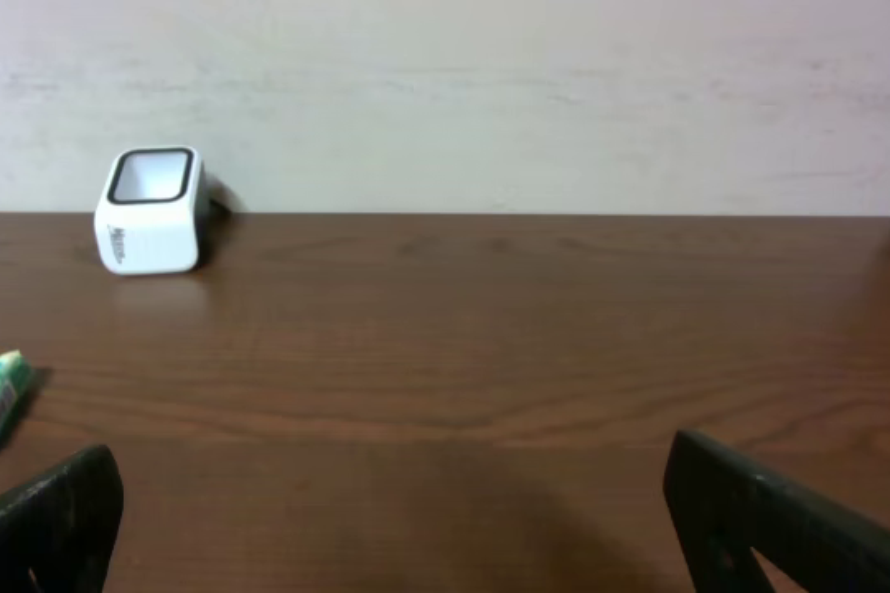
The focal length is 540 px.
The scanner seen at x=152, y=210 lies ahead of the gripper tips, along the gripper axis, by 384 mm.
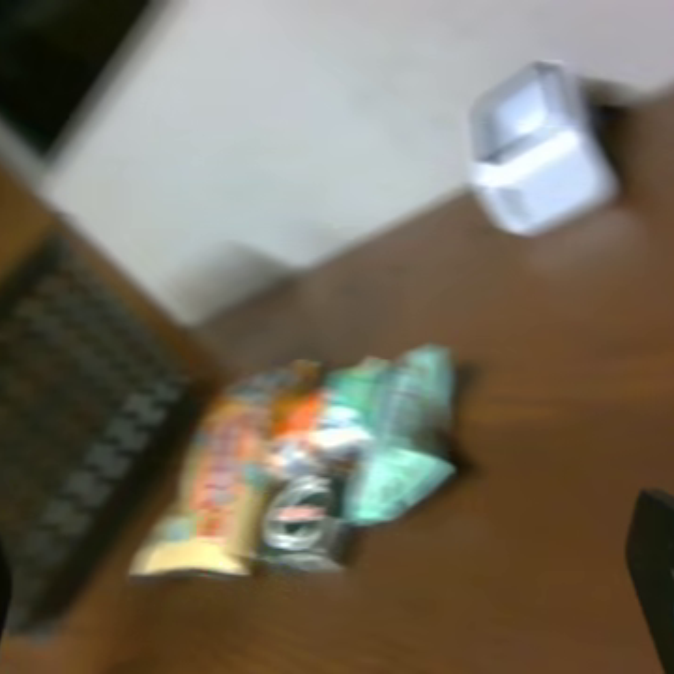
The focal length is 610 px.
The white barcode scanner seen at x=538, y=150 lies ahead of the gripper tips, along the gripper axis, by 396 mm.
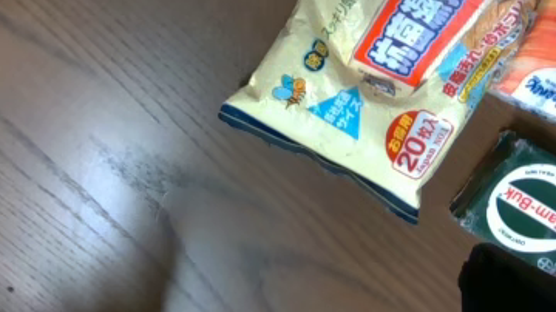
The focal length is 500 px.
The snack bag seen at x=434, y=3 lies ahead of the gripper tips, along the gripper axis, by 184 mm.
